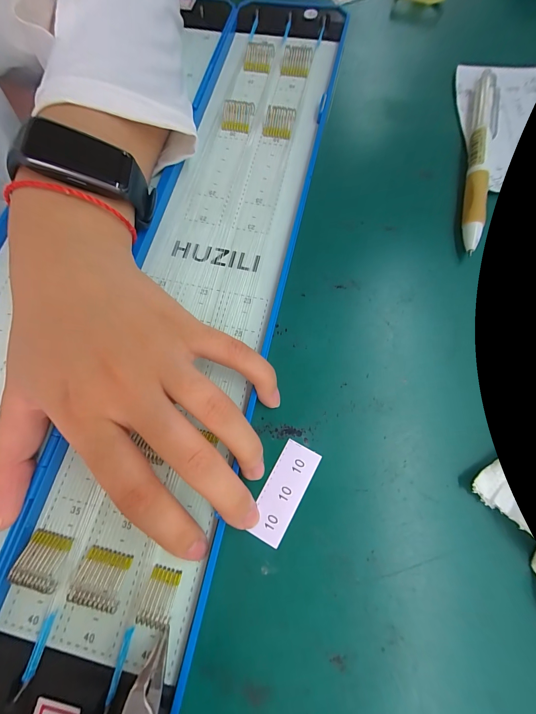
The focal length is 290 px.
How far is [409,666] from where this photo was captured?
119 mm

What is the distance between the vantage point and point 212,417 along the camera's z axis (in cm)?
11.1

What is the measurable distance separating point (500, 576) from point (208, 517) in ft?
0.43

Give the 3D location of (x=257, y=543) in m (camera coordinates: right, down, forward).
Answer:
(-0.005, 0.086, 0.133)

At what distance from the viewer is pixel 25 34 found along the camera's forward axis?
0.508 feet

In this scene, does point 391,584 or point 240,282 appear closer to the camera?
point 391,584

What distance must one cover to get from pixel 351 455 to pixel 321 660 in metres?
0.08

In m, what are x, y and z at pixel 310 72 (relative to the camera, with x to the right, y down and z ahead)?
(0.030, -0.205, 0.209)

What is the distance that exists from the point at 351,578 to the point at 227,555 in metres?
0.06

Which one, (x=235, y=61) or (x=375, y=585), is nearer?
(x=375, y=585)

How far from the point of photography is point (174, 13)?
0.584ft

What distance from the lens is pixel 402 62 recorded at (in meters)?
0.23

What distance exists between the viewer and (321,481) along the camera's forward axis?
0.458ft

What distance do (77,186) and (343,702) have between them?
0.25 meters

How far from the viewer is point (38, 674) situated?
115 mm

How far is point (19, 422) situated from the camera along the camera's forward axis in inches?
4.97

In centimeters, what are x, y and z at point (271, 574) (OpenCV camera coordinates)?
(0.2, 9.8, 13.0)

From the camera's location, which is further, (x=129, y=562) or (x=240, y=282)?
(x=240, y=282)

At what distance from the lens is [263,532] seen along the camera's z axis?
0.13m

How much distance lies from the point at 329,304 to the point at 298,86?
6.54 inches

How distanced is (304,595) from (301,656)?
21 mm
